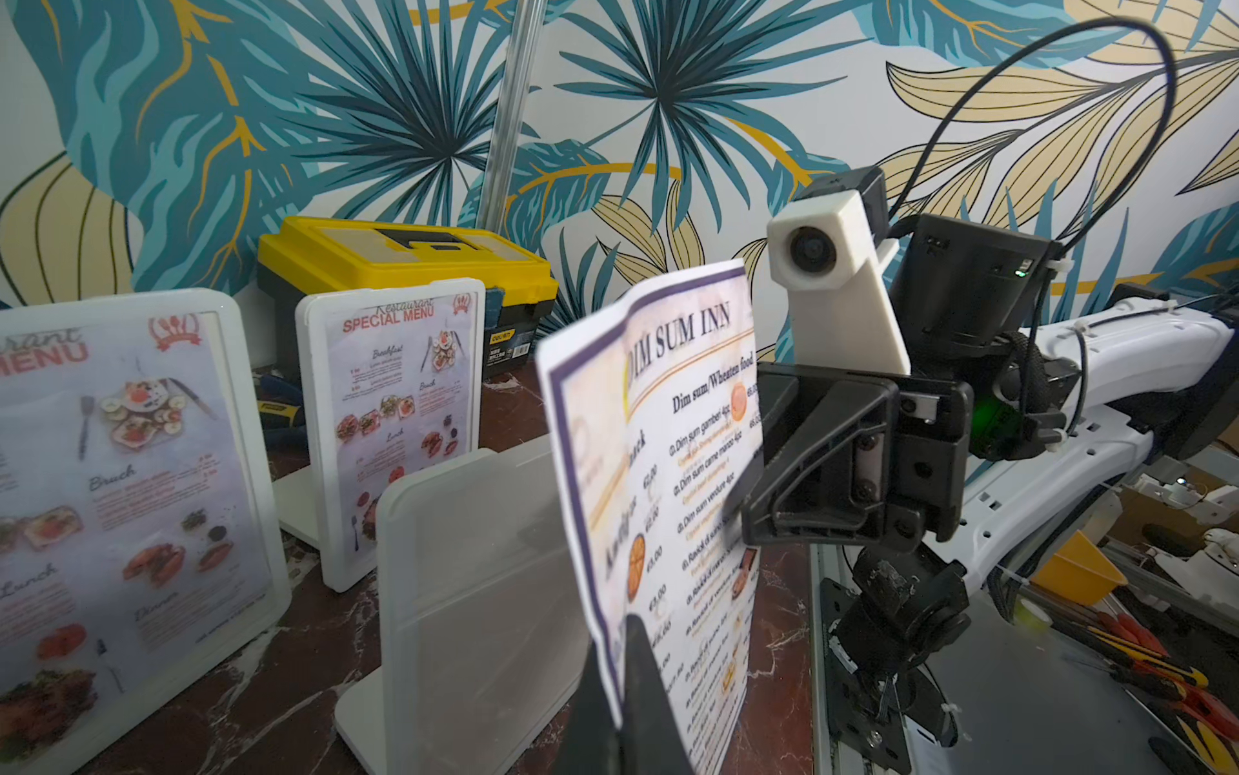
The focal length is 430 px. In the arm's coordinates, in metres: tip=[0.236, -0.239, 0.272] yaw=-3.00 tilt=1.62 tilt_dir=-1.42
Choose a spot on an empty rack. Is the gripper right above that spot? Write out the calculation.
Empty rack: pixel (482, 591)
Going straight down, the gripper lands at: (619, 631)
Gap right in the picture ~ -0.034 m
Gap up in the picture ~ 0.099 m
Picture right, in the arm's axes = (cos(yaw), sin(yaw)) = (cos(-3.00), sin(-3.00)) = (-0.990, -0.141)
Picture up, in the arm's axes = (-sin(yaw), cos(yaw)) = (0.141, -0.990)
Move = gap right * picture right + gap up * picture up = -0.034 * (-0.990, -0.141) + 0.099 * (0.141, -0.990) = (0.048, -0.093) m
New position = tip + move = (0.236, -0.239) + (0.048, -0.093) = (0.284, -0.332) m
Length of the move = sqrt(0.048**2 + (-0.093)**2) = 0.105 m
Lined up (within 0.02 m)? 0.105 >= 0.02, so no
